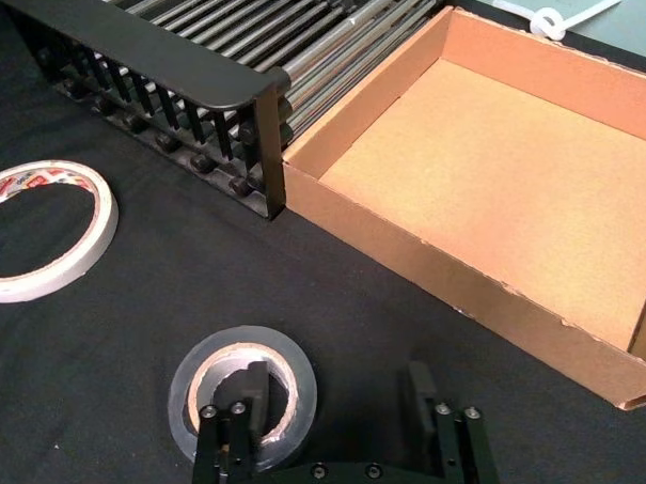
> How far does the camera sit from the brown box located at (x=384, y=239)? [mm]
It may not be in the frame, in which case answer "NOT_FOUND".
Roughly 214 millimetres
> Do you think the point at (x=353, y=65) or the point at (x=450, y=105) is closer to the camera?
The point at (x=353, y=65)
